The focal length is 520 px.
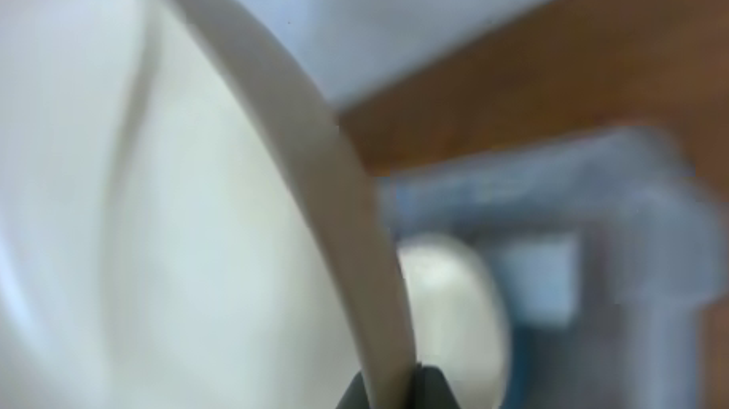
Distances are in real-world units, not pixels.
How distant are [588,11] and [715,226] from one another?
0.23m

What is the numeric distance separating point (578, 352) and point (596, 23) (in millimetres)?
292

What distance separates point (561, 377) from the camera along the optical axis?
0.43 m

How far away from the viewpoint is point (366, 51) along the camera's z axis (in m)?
0.66

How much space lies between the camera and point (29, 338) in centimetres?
18.1

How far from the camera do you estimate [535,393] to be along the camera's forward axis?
0.45m

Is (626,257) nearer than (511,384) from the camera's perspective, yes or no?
Yes

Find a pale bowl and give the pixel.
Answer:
(120, 241)

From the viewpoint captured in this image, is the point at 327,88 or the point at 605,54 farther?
the point at 327,88

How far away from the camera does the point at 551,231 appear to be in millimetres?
464

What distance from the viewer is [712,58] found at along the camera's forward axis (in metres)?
0.37

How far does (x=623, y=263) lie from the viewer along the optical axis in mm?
403

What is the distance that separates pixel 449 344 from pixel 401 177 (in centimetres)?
23.1

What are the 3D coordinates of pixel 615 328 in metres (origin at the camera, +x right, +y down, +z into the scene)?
(0.200, 0.099, 0.401)

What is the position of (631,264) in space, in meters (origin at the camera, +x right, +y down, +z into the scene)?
(0.211, 0.048, 0.398)

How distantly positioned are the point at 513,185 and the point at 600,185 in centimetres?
9.4

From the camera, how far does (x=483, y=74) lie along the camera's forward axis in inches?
22.40

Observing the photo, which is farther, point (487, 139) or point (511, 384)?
point (487, 139)
